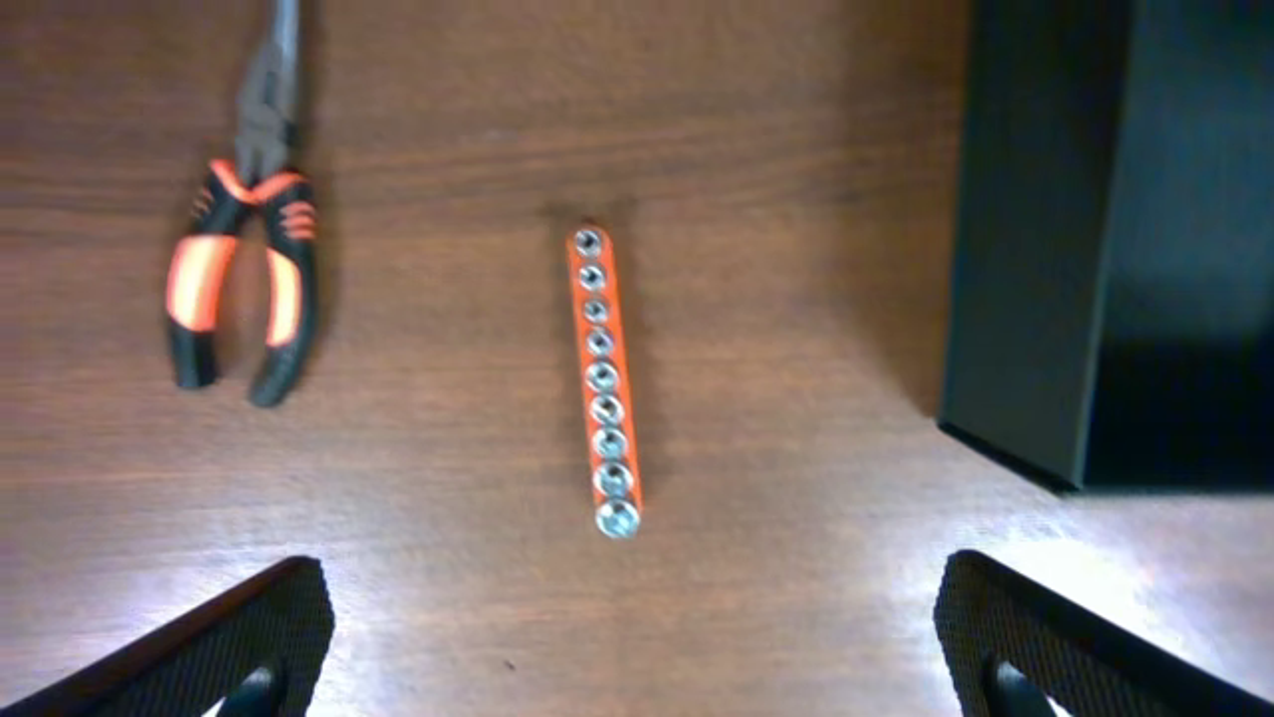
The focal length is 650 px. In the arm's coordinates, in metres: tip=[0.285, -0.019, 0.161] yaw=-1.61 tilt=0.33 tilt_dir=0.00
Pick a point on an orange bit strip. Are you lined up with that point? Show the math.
Orange bit strip: pixel (602, 379)
Going straight down, the gripper lands at: (642, 388)
Offset right in the image ≈ -0.015 m
Offset up in the image ≈ 0.006 m
Image right, in the arm's axes = (cos(yaw), sin(yaw)) = (cos(-1.61), sin(-1.61)) = (-0.039, -0.999)
Image up, in the arm's axes = (-sin(yaw), cos(yaw)) = (0.999, -0.039)
Move = offset right × image right + offset up × image up = -0.015 × (-0.039, -0.999) + 0.006 × (0.999, -0.039) = (0.007, 0.015) m
Target = tip + move = (0.285, -0.019) + (0.007, 0.015) = (0.292, -0.004) m
Length of the move = √(0.007² + 0.015²) = 0.017 m
Lined up (within 0.02 m)? 0.017 < 0.02, so yes
